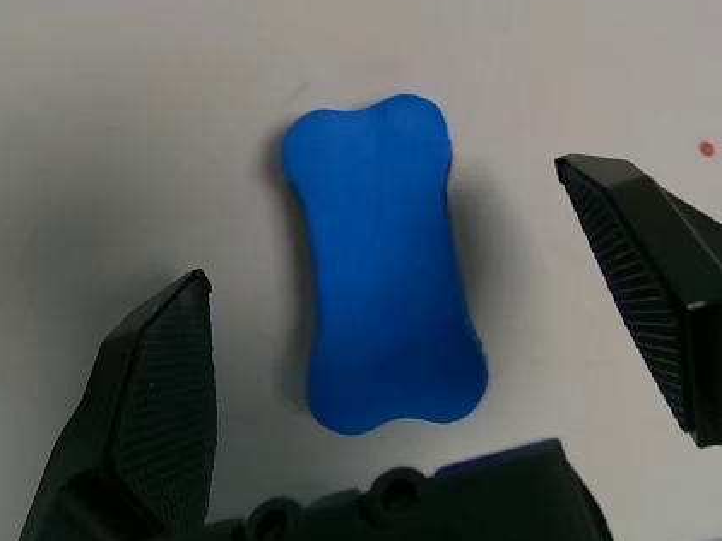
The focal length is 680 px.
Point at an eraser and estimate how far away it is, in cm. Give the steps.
Position in the image: (384, 278)
Opposite edges: (361, 107), (401, 418)
Size in the image = sqrt((401 - 361)^2 + (418 - 107)^2) = 314 px
True size: about 6.7 cm
Depth = focal length * true size / size in the image = 680 * 6.7 / 314 = 14.5 cm
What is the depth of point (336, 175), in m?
0.146
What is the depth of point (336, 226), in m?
0.145
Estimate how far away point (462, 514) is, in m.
0.062
